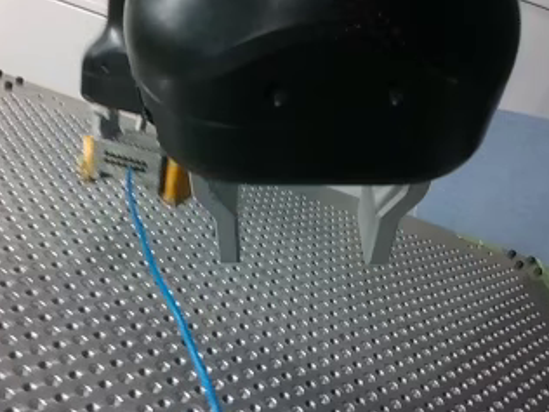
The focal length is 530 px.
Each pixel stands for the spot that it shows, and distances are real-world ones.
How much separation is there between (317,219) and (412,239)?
0.471 ft

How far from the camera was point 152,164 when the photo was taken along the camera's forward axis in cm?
29.7

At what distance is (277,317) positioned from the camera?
46.7 centimetres

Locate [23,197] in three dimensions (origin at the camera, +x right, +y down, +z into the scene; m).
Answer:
(-0.236, -0.008, 0.494)

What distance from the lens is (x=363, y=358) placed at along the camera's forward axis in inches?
17.94

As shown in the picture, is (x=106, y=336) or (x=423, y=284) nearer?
(x=106, y=336)

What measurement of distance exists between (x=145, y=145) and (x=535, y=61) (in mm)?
1051

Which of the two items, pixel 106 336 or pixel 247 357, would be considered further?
pixel 247 357

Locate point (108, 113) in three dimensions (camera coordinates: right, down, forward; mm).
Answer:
(-94, -52, 299)

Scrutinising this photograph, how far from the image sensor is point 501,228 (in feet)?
3.226

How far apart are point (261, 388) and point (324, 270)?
0.200 meters

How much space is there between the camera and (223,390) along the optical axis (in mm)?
368

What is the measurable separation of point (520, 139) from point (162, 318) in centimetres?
97.3

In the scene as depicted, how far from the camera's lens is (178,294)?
44.3 cm

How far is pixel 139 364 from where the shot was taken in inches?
14.28

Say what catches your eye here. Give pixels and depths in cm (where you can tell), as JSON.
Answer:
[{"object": "connector", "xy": [127, 157], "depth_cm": 30.0}, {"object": "trailing cable", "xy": [160, 284]}]

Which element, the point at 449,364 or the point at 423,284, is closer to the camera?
the point at 449,364

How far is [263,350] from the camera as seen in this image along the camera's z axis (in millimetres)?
423
